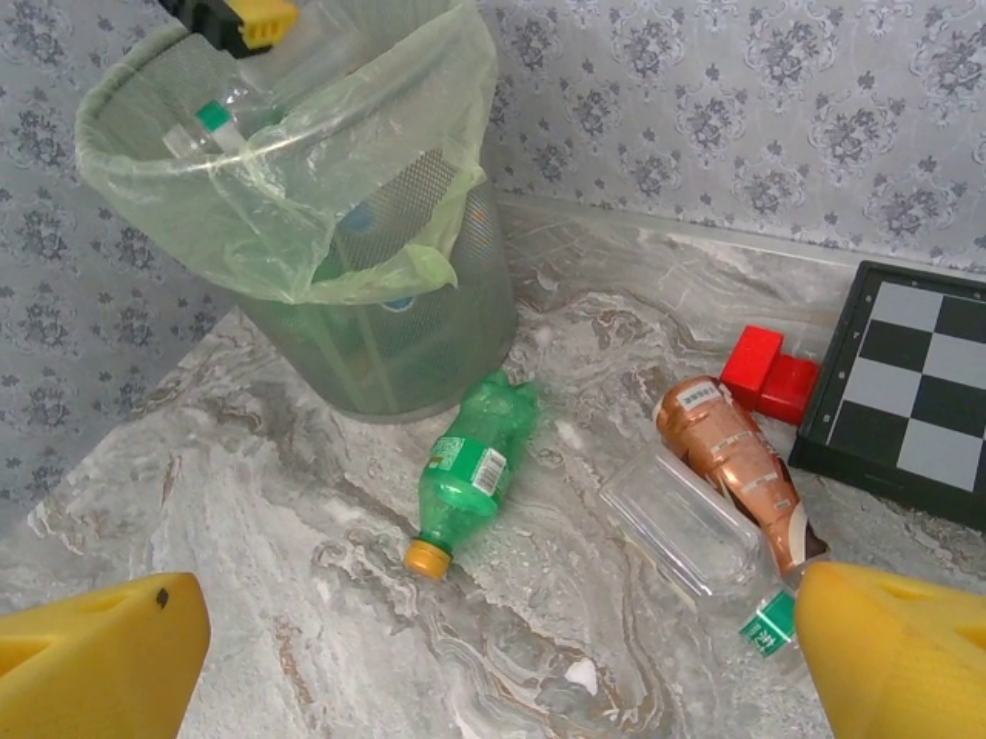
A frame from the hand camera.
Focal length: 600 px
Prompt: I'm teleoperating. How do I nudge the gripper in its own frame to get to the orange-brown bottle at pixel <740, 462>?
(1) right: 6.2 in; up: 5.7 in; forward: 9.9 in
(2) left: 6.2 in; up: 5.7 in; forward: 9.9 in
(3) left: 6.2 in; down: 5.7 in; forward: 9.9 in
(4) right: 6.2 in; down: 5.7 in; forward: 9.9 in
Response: 4

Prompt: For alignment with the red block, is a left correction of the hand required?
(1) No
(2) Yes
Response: 1

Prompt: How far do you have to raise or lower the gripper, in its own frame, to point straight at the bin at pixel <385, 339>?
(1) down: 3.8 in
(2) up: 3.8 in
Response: 1

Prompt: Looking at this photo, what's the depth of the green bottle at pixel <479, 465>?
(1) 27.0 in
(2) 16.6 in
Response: 2

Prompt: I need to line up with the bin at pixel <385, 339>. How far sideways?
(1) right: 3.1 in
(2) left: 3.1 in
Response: 2

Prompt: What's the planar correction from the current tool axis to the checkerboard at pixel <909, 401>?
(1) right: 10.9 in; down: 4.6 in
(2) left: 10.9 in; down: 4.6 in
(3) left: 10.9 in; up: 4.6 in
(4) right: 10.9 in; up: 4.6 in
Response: 1

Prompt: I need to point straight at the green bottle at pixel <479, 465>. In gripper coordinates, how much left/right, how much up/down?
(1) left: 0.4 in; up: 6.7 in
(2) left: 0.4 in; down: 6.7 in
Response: 2

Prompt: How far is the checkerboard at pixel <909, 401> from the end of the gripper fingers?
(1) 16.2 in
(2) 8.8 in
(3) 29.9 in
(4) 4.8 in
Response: 1

